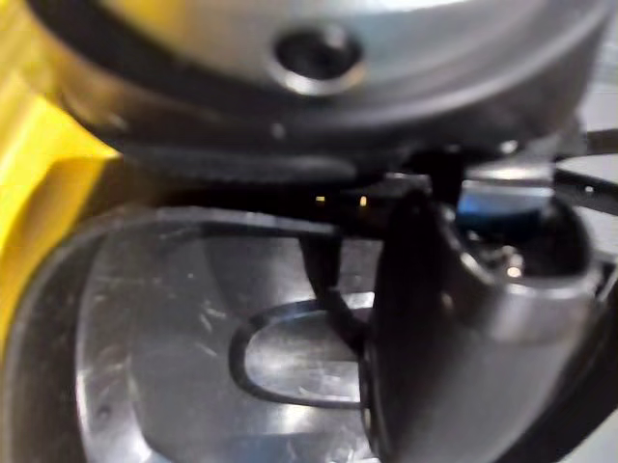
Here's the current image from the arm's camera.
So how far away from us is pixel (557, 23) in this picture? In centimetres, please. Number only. 4.1
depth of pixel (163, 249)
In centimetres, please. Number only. 9.3
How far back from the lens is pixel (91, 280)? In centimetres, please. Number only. 8.7
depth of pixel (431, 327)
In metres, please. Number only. 0.053
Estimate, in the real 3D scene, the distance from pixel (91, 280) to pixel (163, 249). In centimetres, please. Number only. 2.2
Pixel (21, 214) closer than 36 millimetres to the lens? no
